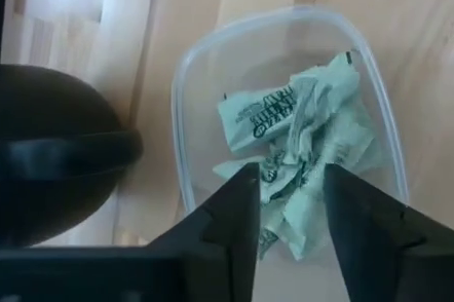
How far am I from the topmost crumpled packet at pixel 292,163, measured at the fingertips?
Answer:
Approximately 48 mm.
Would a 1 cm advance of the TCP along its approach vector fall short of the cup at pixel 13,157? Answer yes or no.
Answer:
Yes
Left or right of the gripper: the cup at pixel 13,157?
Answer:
Left, I think.
